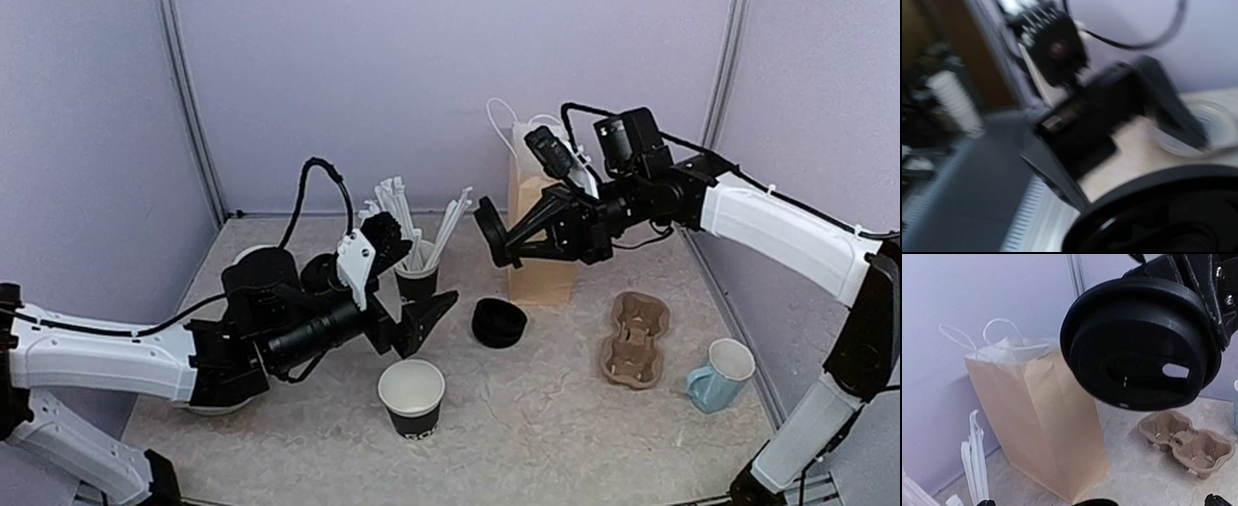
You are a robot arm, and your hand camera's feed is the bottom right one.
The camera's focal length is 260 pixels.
closer one? the surface at (1048, 480) / the black lid at pixel (1140, 346)
The black lid at pixel (1140, 346)

Please tell me the depth of the surface at (1178, 422) as seen from the camera.
About 20.2 inches

The surface at (1085, 400) and the surface at (1040, 254): which is further from the camera?
The surface at (1040, 254)

